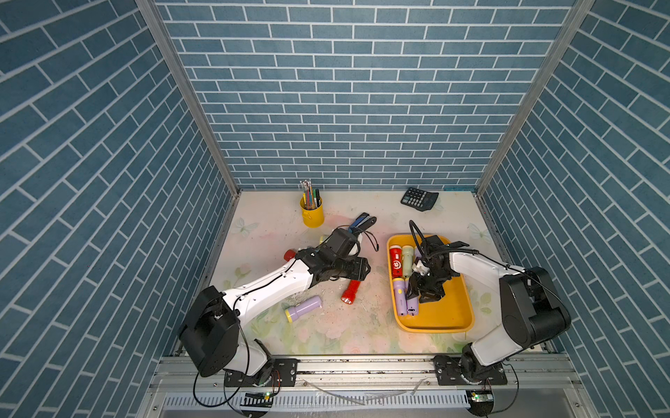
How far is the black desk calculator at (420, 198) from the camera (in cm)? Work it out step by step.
Opposite edges: (406, 191), (434, 205)
True size ≈ 14.5 cm
Size in the image = √((434 - 406)² + (205 - 191)²) = 31 px
Focal length ≈ 260 px
Distance = focal length × true size / size in the image = 260 × 14.5 / 31 = 121.6 cm
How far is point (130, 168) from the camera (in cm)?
67.0
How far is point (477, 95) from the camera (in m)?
0.934
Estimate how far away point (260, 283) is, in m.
0.494
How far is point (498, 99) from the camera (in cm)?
94.5
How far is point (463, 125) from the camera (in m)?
1.025
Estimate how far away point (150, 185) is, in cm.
74.0
